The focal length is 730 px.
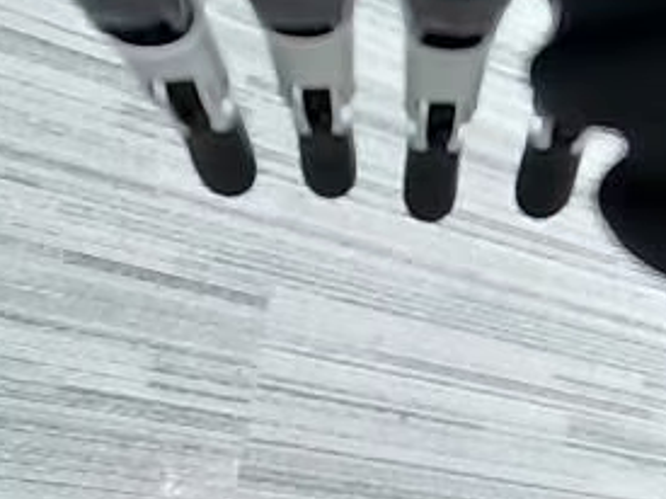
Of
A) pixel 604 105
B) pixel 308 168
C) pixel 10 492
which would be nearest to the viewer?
pixel 604 105

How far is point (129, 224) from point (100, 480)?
0.212 meters

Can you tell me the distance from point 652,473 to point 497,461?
7.66 inches

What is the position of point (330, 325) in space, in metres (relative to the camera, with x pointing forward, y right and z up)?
(0.676, -0.002, -0.071)

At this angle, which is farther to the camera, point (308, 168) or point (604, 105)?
point (308, 168)

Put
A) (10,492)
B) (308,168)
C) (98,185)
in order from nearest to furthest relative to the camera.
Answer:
1. (308,168)
2. (10,492)
3. (98,185)

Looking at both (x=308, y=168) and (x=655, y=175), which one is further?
(x=308, y=168)

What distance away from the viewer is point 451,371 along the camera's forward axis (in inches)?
27.55

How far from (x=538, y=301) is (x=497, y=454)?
172 millimetres

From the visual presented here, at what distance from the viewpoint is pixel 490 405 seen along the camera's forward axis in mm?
702

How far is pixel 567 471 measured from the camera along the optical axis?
0.707 m

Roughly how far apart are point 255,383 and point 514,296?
0.289 metres

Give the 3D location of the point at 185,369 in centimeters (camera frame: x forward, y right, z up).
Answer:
(62.3, -12.2, -10.2)

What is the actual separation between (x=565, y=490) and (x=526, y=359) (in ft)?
0.452

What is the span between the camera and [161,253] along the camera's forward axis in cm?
64.8

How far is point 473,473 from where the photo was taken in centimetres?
67.4

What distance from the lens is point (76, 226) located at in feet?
2.075

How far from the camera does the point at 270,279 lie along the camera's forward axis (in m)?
0.671

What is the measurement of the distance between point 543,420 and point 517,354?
7.2cm

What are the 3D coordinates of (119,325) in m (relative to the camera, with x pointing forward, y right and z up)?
(0.618, -0.172, -0.064)

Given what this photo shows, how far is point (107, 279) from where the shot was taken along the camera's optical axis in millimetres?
627

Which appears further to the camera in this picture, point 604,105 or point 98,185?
point 98,185

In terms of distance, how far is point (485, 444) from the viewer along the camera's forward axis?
68.7 cm
